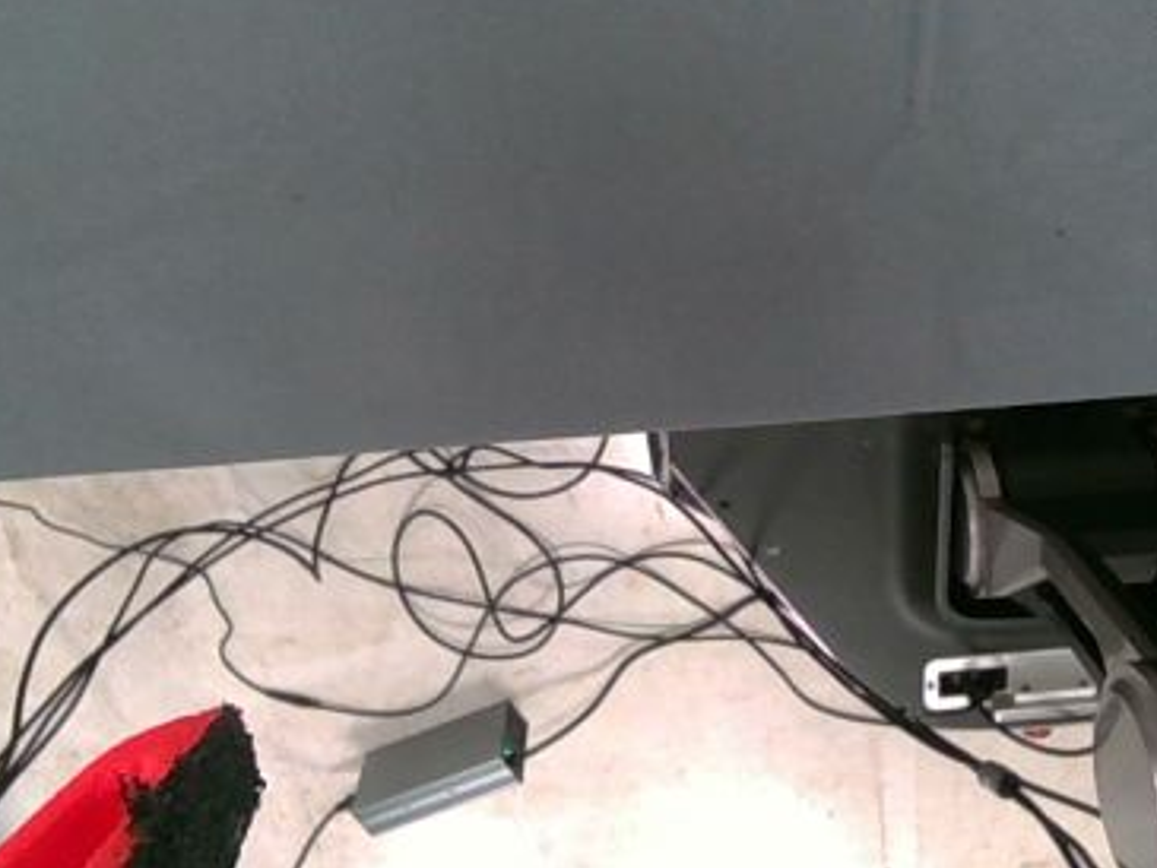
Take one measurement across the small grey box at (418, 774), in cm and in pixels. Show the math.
Physical size: about 21.5 cm
Edges: (355, 798), (524, 736)
Apparent size = sqrt((524 - 355)^2 + (798 - 736)^2) = 180 px
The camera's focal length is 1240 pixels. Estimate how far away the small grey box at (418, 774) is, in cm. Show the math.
Distance from the camera = focal length * physical size / apparent size = 1240 * 21.5 / 180 = 148.1 cm
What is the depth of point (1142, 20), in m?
0.235
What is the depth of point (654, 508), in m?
1.335
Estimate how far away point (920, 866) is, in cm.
166.5
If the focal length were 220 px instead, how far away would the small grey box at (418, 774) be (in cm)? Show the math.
Distance from the camera = focal length * physical size / apparent size = 220 * 21.5 / 180 = 26.3 cm
